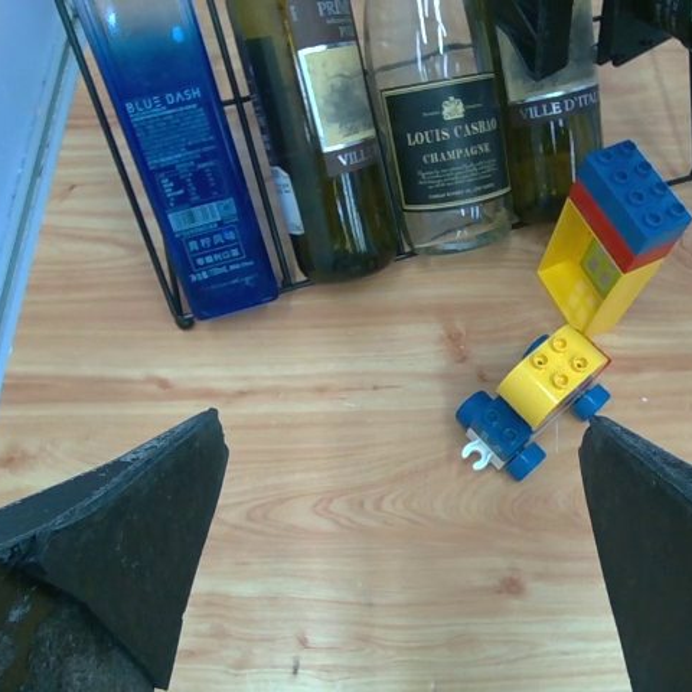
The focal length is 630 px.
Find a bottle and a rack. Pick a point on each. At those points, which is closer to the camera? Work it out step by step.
Bottle: pixel (296, 35), depth ≈ 36.1 cm
Rack: pixel (291, 281), depth ≈ 47.2 cm
Compare the depths: 36.1 < 47.2
Closer to the camera: bottle
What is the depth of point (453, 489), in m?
0.41
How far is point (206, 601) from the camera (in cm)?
38.0
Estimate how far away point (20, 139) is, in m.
0.56
